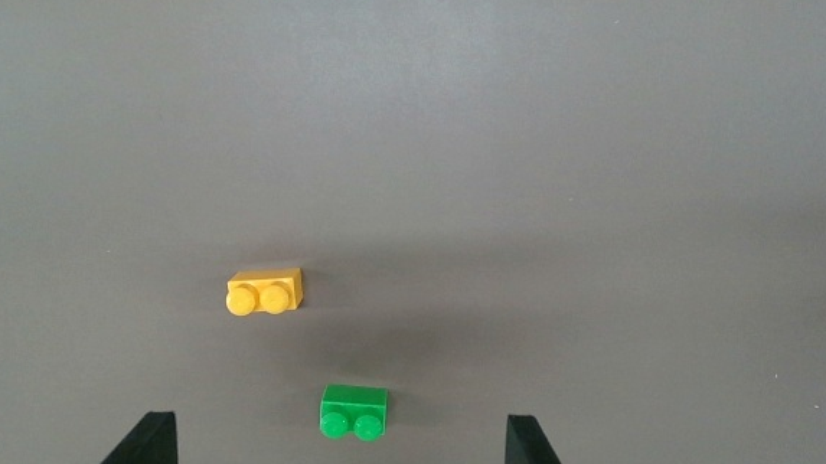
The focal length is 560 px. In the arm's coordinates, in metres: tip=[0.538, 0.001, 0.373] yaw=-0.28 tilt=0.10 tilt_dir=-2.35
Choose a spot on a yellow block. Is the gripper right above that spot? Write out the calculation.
Yellow block: pixel (254, 290)
Where the gripper would land: (388, 210)
Offset right in the image ≈ -0.124 m
Offset up in the image ≈ -0.066 m
Image right, in the arm's axes = (cos(yaw), sin(yaw)) = (cos(-0.28), sin(-0.28)) = (0.961, -0.276)
Image up, in the arm's axes = (-sin(yaw), cos(yaw)) = (0.276, 0.961)
Move = offset right * image right + offset up * image up = -0.124 * (0.961, -0.276) + (-0.066) * (0.276, 0.961) = (-0.137, -0.029) m
Goal = tip + move = (0.538, 0.001) + (-0.137, -0.029) = (0.401, -0.028) m
Length of the move = sqrt((-0.137)^2 + (-0.029)^2) = 0.140 m
Lined up (within 0.02 m)? 0.140 >= 0.02, so no
